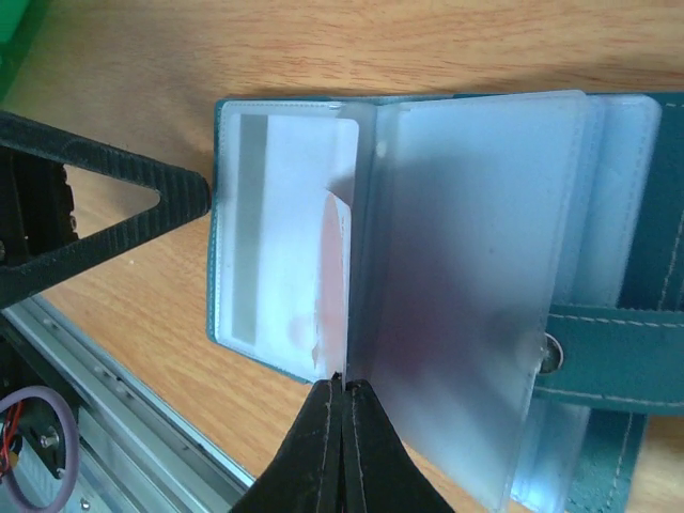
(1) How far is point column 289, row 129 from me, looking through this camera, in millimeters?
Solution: 139 mm
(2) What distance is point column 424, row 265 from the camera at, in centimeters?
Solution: 11.2 cm
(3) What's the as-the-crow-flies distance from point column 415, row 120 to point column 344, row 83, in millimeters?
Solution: 38 mm
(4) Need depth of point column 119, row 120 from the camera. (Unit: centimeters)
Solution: 22.1 cm
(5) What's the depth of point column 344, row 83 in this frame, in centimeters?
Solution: 13.9 cm
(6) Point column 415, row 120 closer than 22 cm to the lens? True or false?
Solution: True
